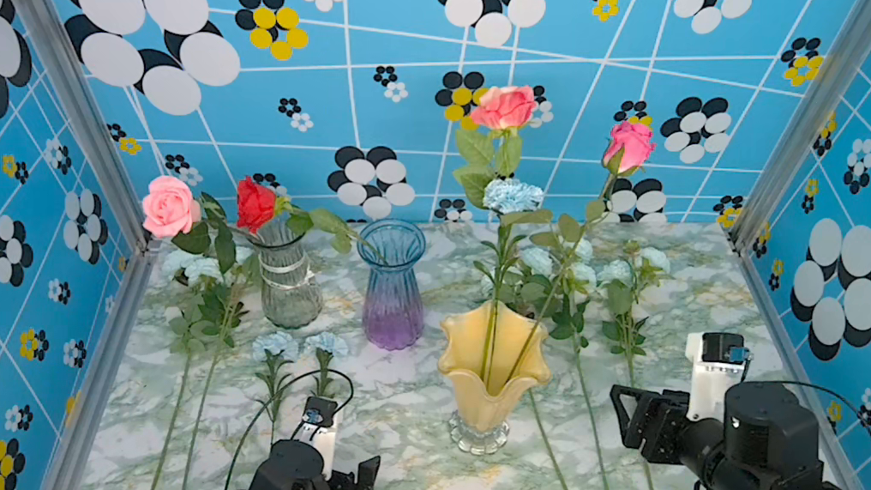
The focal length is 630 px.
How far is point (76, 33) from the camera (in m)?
0.951
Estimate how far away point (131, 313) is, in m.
1.133
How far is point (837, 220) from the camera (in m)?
1.013
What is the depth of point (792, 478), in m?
0.525
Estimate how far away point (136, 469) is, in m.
0.931
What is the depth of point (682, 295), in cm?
113.8
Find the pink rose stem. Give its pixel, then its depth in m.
(170, 209), 0.680 m
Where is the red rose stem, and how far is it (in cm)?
(257, 202), 84.7 cm
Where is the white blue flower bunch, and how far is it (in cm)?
(586, 391), 100.3 cm
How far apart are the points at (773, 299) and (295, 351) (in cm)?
88.8
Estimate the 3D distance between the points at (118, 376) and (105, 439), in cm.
11.3
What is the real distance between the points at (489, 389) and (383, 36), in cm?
56.1
